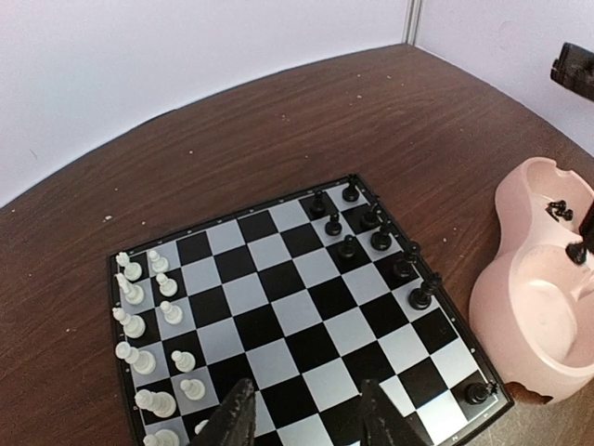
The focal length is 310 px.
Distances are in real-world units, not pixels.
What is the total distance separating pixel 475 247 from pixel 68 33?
0.598m

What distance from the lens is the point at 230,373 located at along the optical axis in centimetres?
21.2

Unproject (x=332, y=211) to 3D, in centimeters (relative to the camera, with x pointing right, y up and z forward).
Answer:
(2.6, 2.0, 30.5)

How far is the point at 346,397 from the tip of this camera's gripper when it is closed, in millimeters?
129

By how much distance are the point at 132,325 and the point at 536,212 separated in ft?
1.291

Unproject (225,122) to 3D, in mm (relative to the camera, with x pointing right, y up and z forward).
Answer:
(-119, 162, 432)

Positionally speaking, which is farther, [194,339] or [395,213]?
[395,213]

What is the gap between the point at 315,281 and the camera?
0.259 metres

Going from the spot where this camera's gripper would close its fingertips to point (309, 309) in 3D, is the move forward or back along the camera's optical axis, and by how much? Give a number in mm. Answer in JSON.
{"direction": "forward", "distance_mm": 150}

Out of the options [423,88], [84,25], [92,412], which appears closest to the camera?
[92,412]

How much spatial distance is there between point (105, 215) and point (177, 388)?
0.779 ft

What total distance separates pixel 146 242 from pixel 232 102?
279mm

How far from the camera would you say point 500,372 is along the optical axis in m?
0.207

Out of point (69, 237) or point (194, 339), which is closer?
point (194, 339)

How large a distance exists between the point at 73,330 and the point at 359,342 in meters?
0.269

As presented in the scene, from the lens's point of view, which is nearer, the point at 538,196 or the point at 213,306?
the point at 213,306

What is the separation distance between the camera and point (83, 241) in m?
0.303

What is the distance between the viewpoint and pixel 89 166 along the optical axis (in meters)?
0.383

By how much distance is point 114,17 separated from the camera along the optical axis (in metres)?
0.322

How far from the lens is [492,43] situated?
0.536 meters

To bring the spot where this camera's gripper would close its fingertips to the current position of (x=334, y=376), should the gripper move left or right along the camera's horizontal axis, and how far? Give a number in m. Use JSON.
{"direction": "right", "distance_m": 0.020}

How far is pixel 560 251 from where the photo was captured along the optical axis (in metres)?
0.239

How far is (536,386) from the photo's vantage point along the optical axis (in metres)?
0.184

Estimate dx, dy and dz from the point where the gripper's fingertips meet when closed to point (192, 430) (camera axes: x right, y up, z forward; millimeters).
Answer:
(-82, -89, 91)

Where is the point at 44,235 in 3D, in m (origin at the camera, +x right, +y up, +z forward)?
(-0.339, -0.004, 0.307)

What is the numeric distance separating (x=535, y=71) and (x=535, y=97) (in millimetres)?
59

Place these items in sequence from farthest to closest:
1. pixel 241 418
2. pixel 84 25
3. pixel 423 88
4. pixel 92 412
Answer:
pixel 423 88
pixel 84 25
pixel 92 412
pixel 241 418
